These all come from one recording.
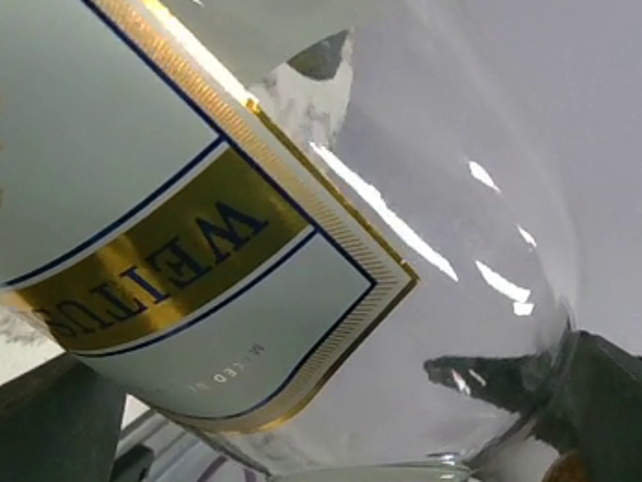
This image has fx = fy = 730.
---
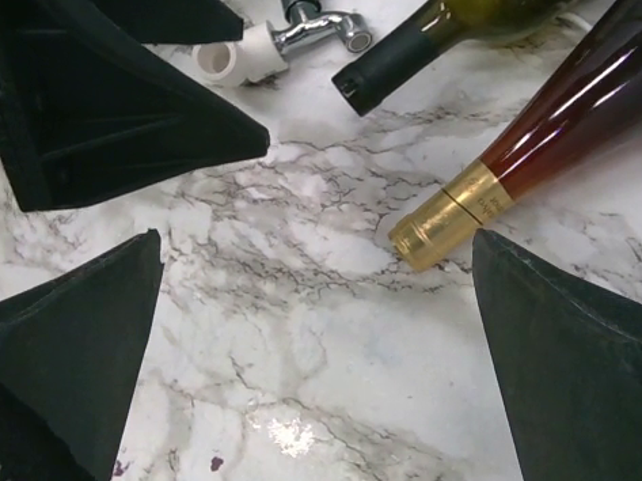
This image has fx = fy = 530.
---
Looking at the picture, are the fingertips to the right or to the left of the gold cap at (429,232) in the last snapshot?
left

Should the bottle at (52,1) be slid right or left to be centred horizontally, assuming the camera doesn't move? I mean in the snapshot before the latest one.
right

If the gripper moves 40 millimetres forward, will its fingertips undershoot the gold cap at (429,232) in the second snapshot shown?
yes

